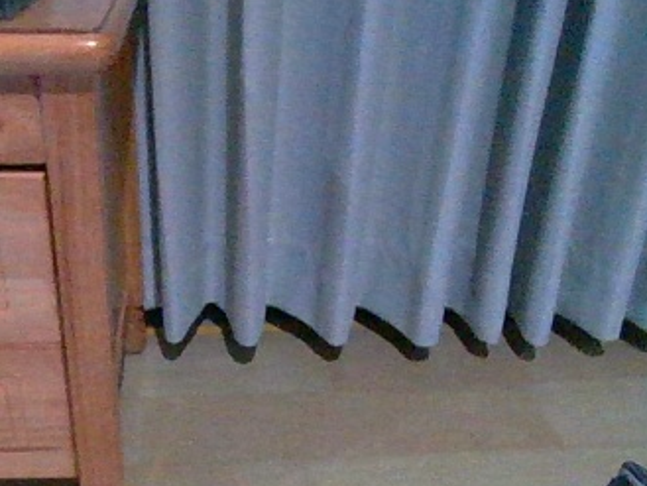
Query: More than 200 centimeters between the camera and the point at <472, 363>?
Result: No.
Query: Depth-wise, which is further back, the point at <124, 146> or the point at <474, 248>? Tell me briefly.
Result: The point at <474, 248> lies farther out.
Query: the depth at the point at <207, 290> (centimetres)? Tell me briefly.
Result: Around 101.8 centimeters.
